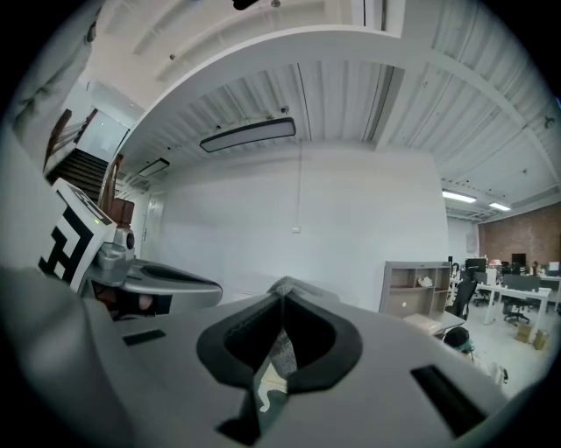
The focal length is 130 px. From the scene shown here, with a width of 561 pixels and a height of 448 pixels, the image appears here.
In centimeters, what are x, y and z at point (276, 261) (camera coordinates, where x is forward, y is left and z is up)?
(156.3, 8.3, -42.3)

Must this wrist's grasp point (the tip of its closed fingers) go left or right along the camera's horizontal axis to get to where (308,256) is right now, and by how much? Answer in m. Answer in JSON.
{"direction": "right", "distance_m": 0.288}

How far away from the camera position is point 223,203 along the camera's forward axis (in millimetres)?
1943

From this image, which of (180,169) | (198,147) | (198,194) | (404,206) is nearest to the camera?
(404,206)

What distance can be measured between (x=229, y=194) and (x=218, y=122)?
1.042m

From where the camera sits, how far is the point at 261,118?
4.374 ft

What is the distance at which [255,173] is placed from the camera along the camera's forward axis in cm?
186.0

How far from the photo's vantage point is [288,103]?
112.1 centimetres

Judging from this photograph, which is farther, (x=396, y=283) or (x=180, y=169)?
(x=180, y=169)

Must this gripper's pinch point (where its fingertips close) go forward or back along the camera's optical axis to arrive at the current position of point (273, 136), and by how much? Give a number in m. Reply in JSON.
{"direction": "forward", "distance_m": 1.093}

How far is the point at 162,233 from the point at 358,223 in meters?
3.683

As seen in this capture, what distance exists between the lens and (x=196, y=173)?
2282 millimetres

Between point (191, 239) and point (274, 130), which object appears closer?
point (274, 130)

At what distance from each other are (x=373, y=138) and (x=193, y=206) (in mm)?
3050

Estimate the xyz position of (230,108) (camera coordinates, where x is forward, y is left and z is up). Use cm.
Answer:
(116.4, 60.4, 135.5)

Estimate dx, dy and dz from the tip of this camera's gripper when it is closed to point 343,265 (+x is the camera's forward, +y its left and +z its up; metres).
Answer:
(1.242, -0.662, -0.379)

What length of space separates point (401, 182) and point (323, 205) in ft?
3.516

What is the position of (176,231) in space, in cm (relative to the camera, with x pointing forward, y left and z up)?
(219.4, 210.9, -10.2)

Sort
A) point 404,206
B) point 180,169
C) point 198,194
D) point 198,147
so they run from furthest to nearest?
point 180,169 → point 198,194 → point 198,147 → point 404,206

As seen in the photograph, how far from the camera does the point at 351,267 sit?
4.339 feet

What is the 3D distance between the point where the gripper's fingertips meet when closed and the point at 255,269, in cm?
163.1

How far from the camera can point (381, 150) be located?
1.403 metres

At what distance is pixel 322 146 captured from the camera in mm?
1640

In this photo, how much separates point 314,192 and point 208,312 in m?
1.638

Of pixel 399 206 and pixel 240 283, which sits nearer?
pixel 399 206

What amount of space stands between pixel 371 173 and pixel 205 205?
8.286ft

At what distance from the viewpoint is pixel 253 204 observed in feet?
5.835
